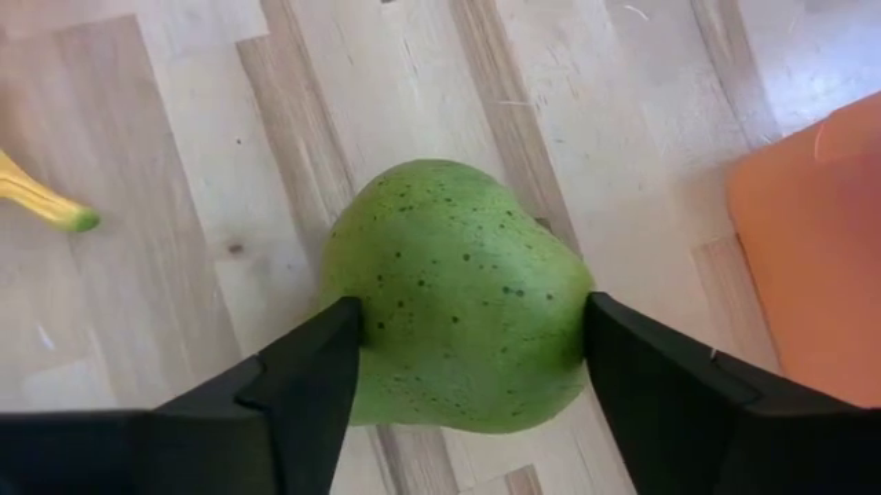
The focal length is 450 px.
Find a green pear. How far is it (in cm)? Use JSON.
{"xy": [470, 282], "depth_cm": 9.6}
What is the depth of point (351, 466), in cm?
16.3
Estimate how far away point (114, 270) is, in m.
0.156
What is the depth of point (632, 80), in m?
0.178
